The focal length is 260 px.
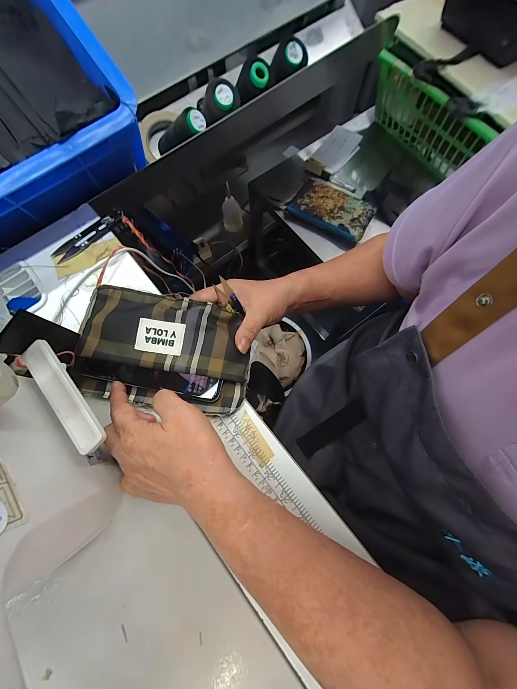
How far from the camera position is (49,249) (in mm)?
326

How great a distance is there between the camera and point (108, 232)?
1.091 feet

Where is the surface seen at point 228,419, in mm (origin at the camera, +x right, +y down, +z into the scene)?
(-31, 79, 269)

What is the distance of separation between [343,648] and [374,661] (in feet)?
0.059

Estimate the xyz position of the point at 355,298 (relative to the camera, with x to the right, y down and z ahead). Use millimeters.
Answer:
(136, -65, 358)

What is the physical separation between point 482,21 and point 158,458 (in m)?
0.949

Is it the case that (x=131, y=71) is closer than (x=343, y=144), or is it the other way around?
(x=131, y=71)

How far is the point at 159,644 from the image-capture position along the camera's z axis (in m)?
0.219

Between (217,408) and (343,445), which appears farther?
(343,445)

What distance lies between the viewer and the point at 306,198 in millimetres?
633

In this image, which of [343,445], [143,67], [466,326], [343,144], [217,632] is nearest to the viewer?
[466,326]

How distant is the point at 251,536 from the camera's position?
0.559ft

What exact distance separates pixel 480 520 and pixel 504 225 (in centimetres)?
21.0

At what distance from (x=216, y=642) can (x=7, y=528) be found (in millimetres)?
203

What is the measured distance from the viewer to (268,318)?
305mm

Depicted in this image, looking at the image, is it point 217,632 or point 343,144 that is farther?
point 343,144

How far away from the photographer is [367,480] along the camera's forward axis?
36.8cm

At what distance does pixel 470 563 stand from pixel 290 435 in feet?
0.836

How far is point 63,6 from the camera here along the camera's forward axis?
262 mm

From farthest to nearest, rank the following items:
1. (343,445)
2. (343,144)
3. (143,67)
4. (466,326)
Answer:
(343,144), (143,67), (343,445), (466,326)

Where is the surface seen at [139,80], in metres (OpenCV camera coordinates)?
(-0.246, -0.545, 0.528)

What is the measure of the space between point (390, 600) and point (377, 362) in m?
0.183

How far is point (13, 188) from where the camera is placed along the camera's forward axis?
0.889ft
